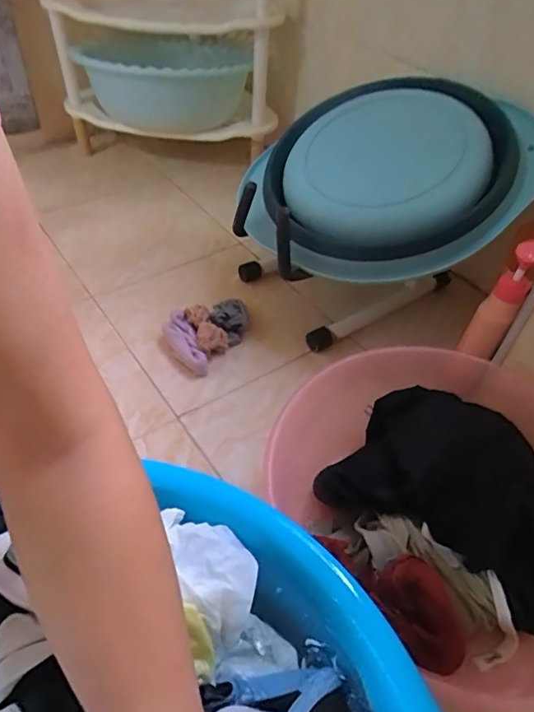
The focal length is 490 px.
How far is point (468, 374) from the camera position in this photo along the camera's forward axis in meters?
0.57

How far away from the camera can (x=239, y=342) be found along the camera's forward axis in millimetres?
751

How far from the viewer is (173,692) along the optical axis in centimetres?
24.7

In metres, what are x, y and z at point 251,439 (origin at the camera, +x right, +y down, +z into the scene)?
(-0.020, 0.105, 0.623)

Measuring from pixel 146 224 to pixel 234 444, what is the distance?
23.49 inches

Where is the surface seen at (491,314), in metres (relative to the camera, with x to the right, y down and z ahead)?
(0.272, -0.051, 0.603)

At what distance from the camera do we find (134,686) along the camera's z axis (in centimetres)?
23.5

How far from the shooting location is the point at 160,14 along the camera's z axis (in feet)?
3.49

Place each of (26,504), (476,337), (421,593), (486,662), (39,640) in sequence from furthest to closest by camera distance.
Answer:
1. (476,337)
2. (486,662)
3. (421,593)
4. (39,640)
5. (26,504)

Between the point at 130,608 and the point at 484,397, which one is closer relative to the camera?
the point at 130,608

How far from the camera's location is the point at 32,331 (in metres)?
0.21

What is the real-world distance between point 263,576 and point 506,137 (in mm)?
596

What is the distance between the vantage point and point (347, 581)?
0.36 meters

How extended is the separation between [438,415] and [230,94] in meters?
0.80

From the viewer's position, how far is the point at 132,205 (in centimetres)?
106.9

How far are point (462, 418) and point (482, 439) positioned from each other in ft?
0.11

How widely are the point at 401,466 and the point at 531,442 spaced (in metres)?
0.14

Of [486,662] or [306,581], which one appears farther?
[486,662]

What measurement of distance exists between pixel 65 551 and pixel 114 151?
1144mm

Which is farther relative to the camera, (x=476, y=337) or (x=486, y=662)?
(x=476, y=337)

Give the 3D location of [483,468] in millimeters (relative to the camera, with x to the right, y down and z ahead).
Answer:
(231, 121, 533)

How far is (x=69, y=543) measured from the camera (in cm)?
23.2

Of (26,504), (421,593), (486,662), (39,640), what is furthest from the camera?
(486,662)
